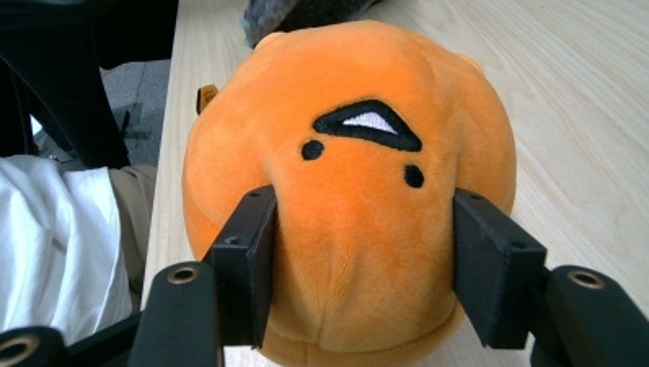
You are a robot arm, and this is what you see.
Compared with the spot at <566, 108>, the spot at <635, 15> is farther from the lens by 6cm.
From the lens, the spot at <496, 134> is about 10cm away.
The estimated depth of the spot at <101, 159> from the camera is 49cm.
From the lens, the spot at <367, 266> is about 8cm away.
